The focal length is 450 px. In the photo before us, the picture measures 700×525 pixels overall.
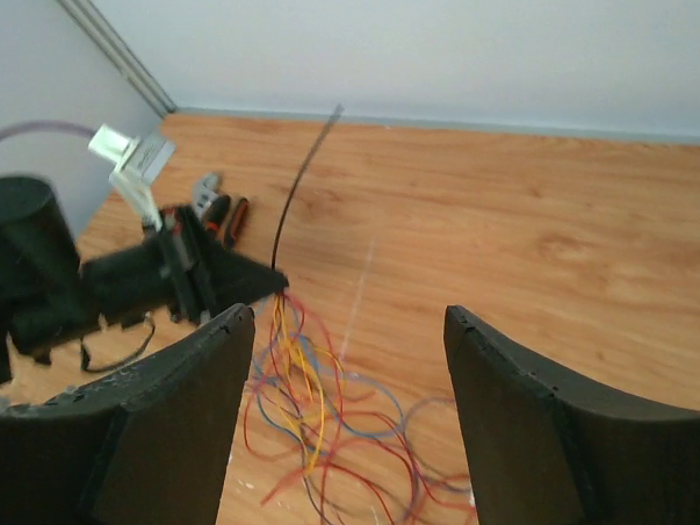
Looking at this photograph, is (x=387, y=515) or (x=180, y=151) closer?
(x=387, y=515)

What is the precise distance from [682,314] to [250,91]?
687 mm

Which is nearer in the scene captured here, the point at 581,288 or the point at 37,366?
the point at 581,288

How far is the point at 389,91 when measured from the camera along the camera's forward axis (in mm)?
636

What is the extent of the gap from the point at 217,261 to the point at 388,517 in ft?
0.892

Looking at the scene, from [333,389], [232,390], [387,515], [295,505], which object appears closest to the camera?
[232,390]

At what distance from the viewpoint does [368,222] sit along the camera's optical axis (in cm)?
57.7

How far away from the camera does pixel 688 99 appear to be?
46.6 centimetres

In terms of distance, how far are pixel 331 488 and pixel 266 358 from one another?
163mm

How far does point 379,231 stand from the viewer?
564 millimetres

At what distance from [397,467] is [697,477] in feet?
1.349

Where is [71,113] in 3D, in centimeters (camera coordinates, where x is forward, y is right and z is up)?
(76.9, -48.1, 25.8)

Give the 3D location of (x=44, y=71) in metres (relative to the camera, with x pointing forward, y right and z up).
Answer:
(0.720, -0.494, 0.309)

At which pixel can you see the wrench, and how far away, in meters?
(207, 187), 0.701 meters

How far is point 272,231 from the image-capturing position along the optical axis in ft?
2.056

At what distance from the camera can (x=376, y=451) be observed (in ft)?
1.428

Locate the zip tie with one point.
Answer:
[296,182]

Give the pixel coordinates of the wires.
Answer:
(320, 422)

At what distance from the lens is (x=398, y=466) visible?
1.383ft

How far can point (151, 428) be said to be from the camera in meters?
0.076
